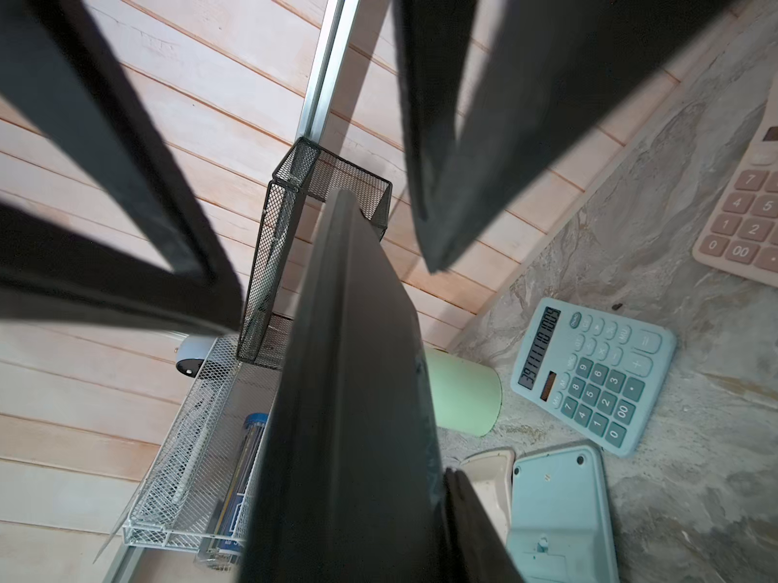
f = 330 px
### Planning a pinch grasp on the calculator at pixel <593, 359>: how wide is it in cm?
14.7

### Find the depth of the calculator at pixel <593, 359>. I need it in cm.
33.4

